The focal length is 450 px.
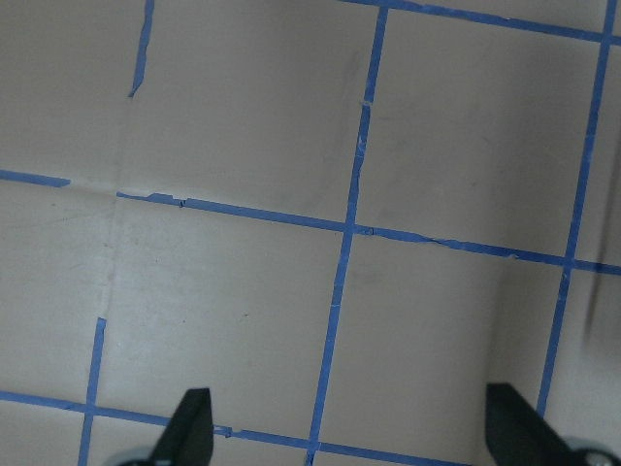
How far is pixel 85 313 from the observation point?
0.482 m

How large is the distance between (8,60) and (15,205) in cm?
15.3

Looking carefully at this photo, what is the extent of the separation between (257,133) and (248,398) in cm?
28.5

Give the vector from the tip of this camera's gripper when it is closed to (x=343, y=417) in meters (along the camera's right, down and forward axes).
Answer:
(0.018, 0.143, 0.326)

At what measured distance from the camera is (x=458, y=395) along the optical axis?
0.484 metres

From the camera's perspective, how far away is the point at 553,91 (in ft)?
1.546

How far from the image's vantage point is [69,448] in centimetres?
48.8

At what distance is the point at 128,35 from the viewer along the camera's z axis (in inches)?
18.53

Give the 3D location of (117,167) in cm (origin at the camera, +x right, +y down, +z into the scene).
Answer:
(-21.1, -6.6, 47.6)

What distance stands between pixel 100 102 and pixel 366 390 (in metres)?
0.418

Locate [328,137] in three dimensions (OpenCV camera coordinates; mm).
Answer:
(13, -98, 474)

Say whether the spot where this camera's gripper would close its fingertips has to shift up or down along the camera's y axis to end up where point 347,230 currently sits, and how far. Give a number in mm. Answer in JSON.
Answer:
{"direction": "up", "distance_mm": 59}

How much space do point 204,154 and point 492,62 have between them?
31.9 cm

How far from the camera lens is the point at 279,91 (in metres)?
0.472

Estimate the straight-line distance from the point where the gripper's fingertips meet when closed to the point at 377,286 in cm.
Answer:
32.5

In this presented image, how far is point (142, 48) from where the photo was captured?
1.546ft

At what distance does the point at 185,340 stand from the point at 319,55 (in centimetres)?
33.5

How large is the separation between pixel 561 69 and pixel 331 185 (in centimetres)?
27.1

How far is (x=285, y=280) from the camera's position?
0.480 meters

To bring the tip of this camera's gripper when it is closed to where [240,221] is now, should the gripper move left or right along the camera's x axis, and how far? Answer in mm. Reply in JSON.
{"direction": "left", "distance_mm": 92}

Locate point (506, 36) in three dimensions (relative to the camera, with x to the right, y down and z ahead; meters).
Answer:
(0.200, -0.203, 0.469)

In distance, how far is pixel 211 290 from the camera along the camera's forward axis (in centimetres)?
48.1
